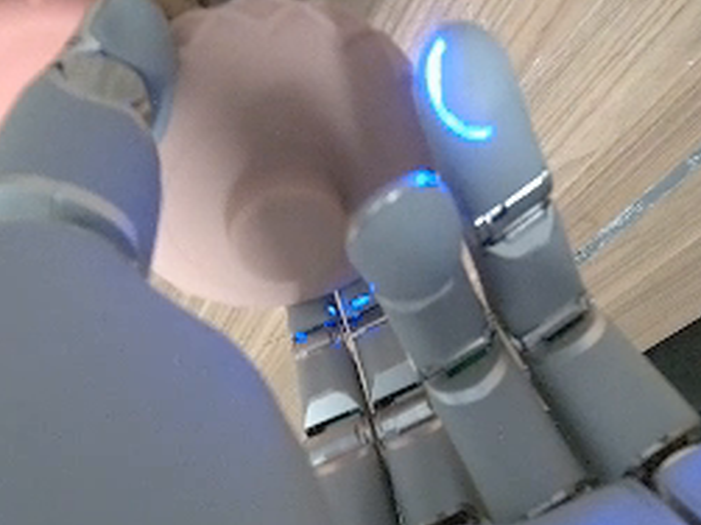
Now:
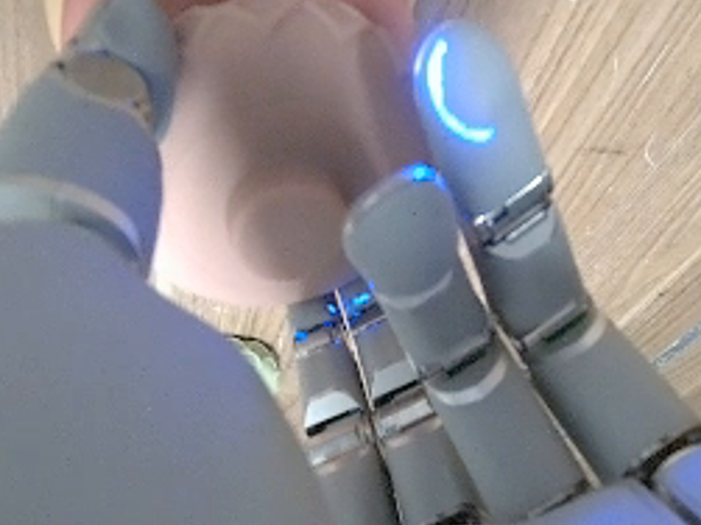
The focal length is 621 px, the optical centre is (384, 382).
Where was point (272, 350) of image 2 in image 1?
hidden
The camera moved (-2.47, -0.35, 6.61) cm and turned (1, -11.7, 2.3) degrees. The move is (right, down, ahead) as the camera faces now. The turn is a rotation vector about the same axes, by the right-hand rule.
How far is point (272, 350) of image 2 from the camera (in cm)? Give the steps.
Same point in image 1: hidden, so can't triangulate
Depth ~ 32.0 cm
